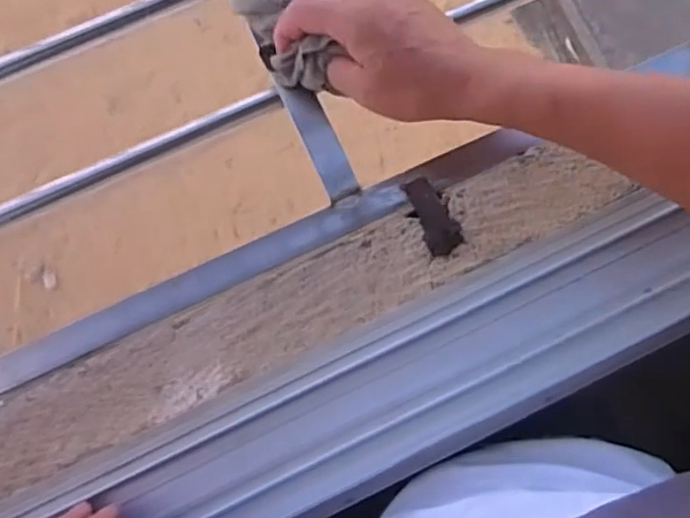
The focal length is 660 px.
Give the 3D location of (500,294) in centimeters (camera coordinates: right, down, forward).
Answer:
(11.1, 2.4, 44.6)

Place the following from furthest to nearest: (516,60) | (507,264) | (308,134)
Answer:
(308,134), (507,264), (516,60)

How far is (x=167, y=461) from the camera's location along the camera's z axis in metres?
0.466

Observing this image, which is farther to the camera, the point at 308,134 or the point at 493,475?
the point at 308,134

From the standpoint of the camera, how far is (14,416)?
503 millimetres

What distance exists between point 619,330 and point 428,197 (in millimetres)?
167

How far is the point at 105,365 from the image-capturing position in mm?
497

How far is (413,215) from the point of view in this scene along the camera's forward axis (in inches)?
18.85

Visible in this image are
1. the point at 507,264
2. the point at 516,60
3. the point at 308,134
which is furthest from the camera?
the point at 308,134

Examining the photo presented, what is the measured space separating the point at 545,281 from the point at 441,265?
0.251ft

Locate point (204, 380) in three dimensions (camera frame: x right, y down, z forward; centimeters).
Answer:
(-9.3, 8.4, 48.6)

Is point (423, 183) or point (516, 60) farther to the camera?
point (423, 183)

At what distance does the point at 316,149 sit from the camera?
50.2 centimetres

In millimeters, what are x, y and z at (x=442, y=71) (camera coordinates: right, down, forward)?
(62, -116, 399)

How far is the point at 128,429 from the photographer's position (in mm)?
490

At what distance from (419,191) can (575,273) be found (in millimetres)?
130

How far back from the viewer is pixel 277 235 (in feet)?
1.679

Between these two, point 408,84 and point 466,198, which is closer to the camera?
point 408,84

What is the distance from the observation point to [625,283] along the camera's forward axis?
435 millimetres

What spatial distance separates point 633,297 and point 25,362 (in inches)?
16.83

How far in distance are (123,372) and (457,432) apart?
0.237 m

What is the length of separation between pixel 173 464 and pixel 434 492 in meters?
0.174

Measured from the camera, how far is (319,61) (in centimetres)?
45.2
